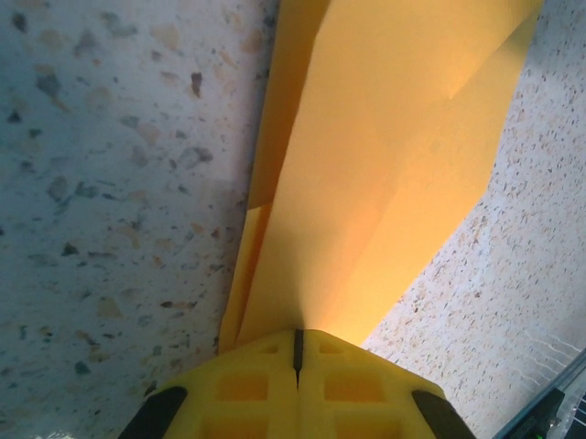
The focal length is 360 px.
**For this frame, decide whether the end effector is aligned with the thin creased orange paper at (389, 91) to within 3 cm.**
Nope.

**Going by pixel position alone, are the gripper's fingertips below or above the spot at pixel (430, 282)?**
Below.

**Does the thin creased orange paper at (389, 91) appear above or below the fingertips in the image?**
Above.

